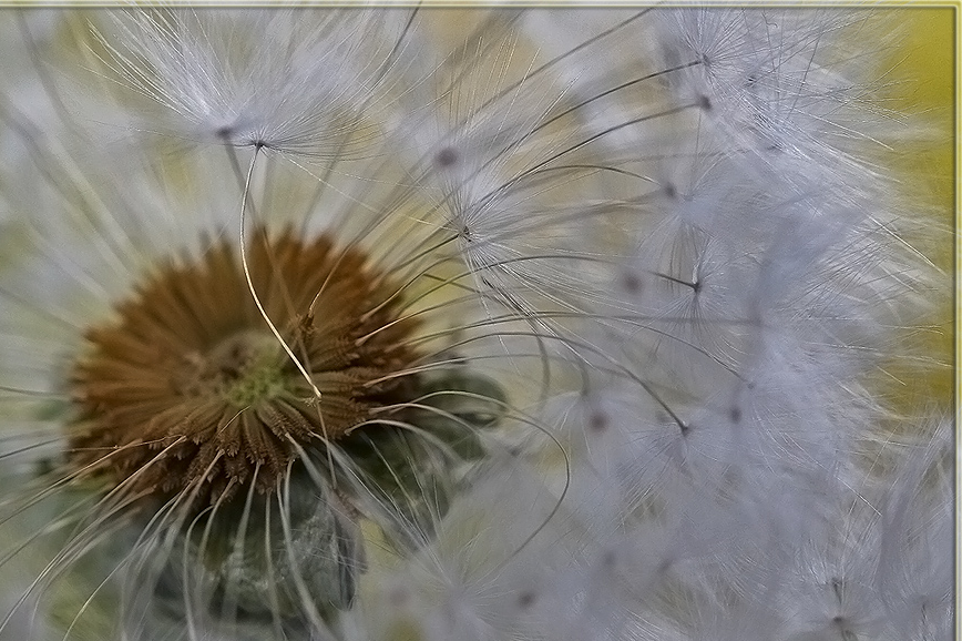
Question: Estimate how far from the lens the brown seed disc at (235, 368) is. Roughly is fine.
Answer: 3 cm

